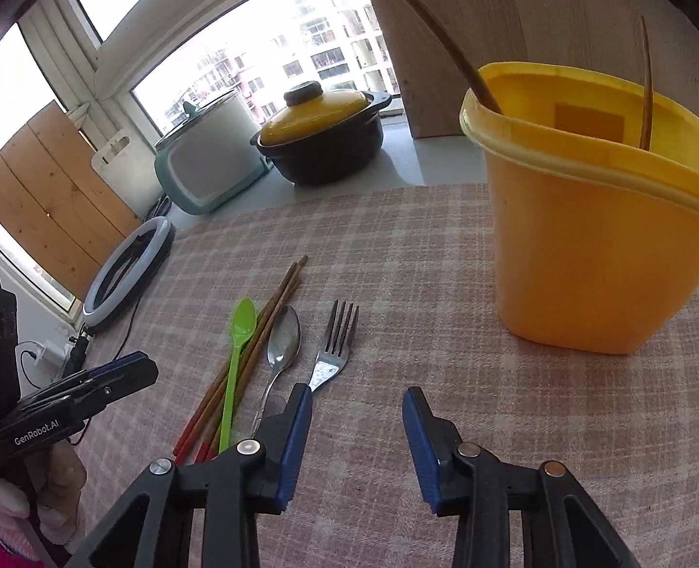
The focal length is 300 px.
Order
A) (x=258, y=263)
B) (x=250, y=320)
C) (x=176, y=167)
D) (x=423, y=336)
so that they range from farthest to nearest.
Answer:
(x=176, y=167), (x=258, y=263), (x=250, y=320), (x=423, y=336)

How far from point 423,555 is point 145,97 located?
0.90m

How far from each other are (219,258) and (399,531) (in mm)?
338

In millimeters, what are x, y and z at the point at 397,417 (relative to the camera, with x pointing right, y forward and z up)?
(29, 166, -80)

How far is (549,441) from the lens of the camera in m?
0.12

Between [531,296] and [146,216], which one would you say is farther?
[146,216]

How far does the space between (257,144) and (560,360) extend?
1.296 feet

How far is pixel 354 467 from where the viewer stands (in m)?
0.15

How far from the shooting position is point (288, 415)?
0.300 ft

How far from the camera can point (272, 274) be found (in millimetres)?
286

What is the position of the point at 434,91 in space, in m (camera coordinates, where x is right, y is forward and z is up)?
(0.106, 0.314, 0.250)

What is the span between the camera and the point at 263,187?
42.7cm

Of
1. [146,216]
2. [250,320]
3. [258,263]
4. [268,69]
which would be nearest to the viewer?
[250,320]

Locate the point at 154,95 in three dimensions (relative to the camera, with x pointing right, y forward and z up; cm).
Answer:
(-46.2, 49.2, 46.7)

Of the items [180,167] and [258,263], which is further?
[180,167]

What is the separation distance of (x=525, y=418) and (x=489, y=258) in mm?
125

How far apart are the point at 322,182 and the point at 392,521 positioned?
35.4cm

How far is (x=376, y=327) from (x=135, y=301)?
1.274 ft

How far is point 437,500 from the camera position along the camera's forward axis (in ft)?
0.19

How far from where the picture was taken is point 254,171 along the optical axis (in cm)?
44.1

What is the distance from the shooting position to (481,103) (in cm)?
8.3

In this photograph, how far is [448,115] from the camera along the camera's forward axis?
332 millimetres

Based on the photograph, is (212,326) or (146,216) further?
(146,216)
